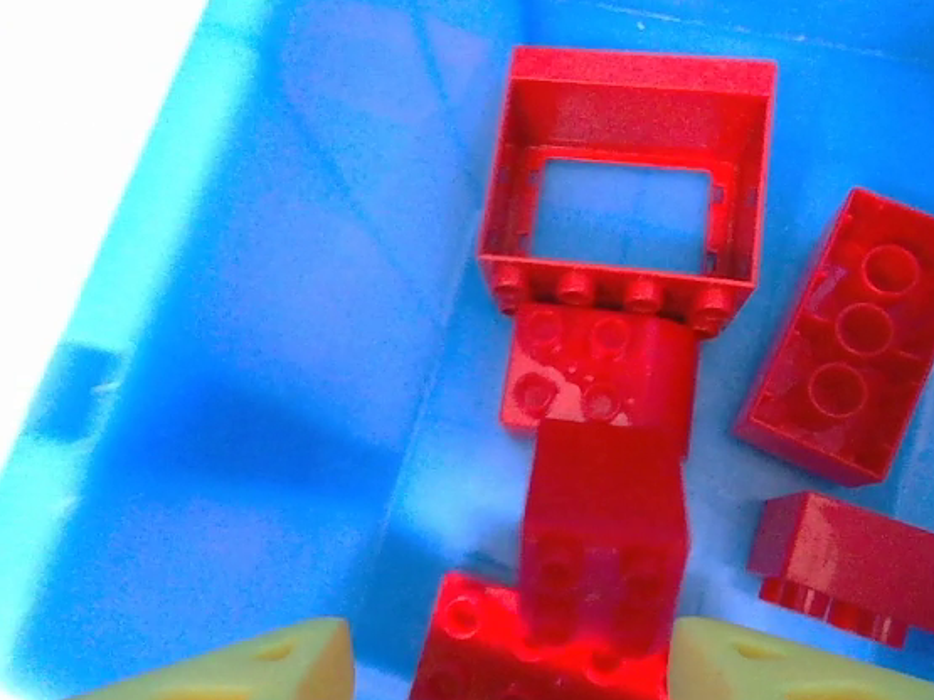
Please give the horizontal and the vertical move that line up the jaws with the blue bin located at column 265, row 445. [millimeters]

Left: 42 millimeters, up: 17 millimeters

Along the approach vector, what's the offset from the TCP to the blue bin? [millimeters]

29 millimeters

